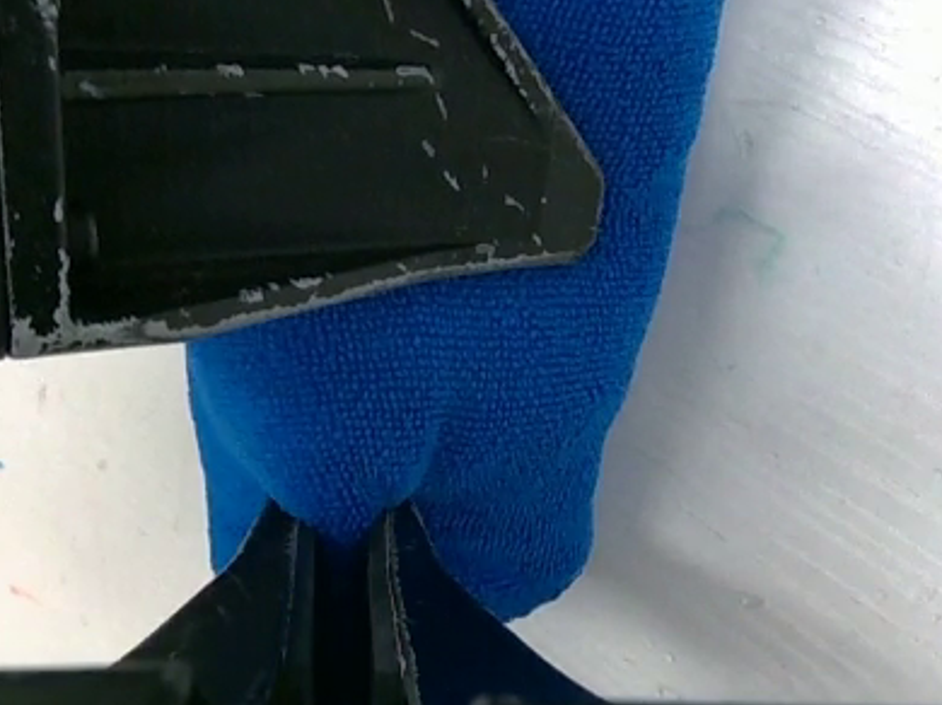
quick check: the blue towel near (638,92) left or right of the tool tip right
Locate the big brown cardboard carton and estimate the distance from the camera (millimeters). can't see any big brown cardboard carton
